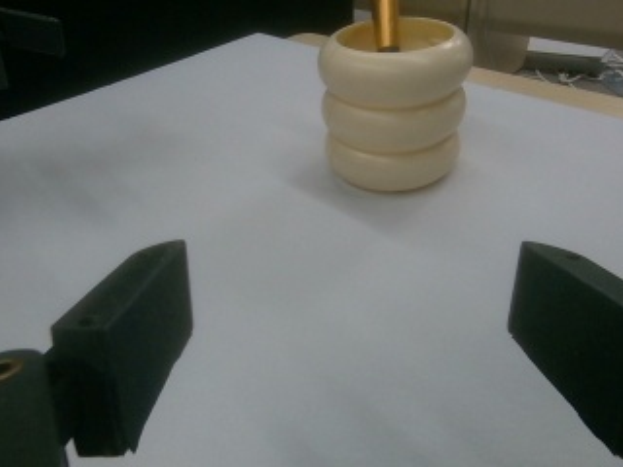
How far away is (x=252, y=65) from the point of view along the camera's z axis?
0.55 meters

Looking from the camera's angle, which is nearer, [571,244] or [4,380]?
[4,380]

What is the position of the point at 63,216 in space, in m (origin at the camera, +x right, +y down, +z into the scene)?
(-0.192, -0.013, 0.325)

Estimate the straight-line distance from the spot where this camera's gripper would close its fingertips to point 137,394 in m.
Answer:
0.06

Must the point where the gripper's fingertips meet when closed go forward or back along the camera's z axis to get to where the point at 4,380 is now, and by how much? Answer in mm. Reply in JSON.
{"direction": "back", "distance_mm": 51}

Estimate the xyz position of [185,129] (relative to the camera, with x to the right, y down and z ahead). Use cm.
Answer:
(-12.6, -10.4, 42.3)

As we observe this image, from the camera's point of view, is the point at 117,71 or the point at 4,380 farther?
the point at 117,71

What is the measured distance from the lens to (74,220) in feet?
1.05

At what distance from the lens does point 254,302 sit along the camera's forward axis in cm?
24.4

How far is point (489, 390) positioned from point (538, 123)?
27.3cm

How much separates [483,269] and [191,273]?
0.584ft

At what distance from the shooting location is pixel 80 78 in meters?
0.60

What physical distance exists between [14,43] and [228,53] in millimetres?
324

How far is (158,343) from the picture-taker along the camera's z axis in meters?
0.08

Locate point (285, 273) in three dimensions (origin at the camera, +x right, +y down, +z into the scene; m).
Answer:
(-0.016, 0.025, 0.260)

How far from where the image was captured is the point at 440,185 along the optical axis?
1.030 feet

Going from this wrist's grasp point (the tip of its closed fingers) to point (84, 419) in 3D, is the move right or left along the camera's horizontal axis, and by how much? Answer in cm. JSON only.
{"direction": "left", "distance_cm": 4.6}

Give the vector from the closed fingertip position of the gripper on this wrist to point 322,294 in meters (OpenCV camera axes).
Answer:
(-0.002, 0.027, 0.132)

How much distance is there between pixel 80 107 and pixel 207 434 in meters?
0.44

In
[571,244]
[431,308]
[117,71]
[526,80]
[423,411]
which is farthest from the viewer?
[117,71]

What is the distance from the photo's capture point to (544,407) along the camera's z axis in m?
0.18

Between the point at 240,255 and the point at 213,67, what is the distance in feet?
1.23

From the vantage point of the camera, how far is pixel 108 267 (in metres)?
0.28

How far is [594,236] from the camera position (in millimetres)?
262

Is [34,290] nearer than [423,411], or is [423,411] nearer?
[423,411]

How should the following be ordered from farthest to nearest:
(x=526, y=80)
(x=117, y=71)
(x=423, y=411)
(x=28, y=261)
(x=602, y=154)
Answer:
1. (x=117, y=71)
2. (x=526, y=80)
3. (x=602, y=154)
4. (x=28, y=261)
5. (x=423, y=411)

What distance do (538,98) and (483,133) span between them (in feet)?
0.45
